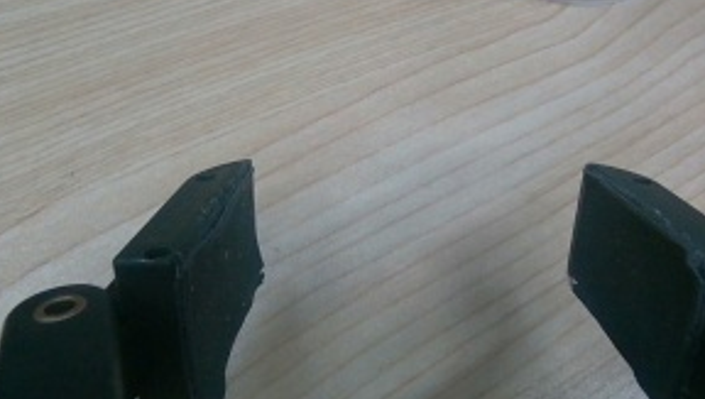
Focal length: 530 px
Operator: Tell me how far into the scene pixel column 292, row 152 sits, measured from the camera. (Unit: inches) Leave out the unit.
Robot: 5
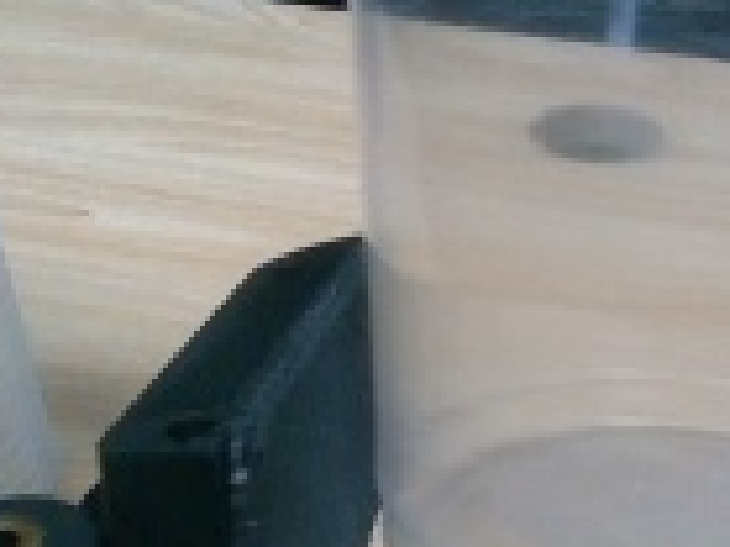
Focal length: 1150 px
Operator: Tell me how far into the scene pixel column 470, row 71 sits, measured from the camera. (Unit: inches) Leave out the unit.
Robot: 3
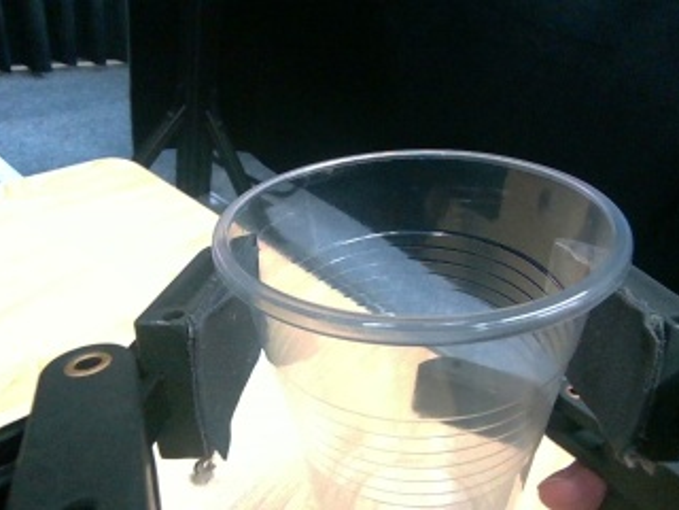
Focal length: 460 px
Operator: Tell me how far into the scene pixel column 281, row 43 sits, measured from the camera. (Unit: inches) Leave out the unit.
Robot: 49
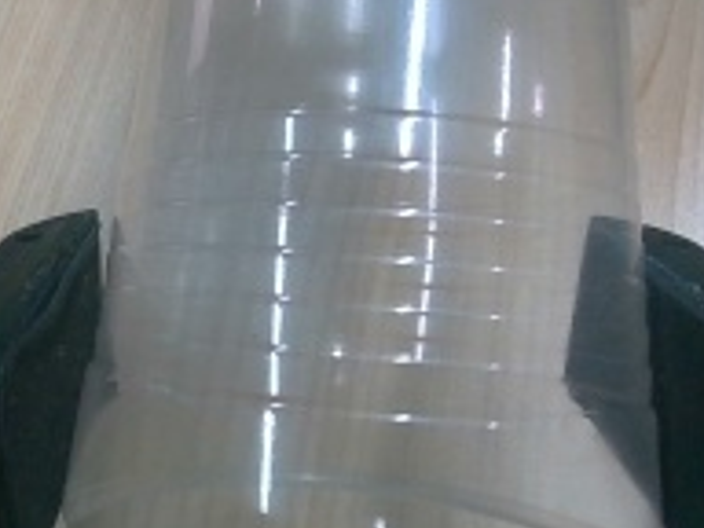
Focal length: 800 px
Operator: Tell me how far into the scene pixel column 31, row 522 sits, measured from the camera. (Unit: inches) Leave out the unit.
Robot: 3
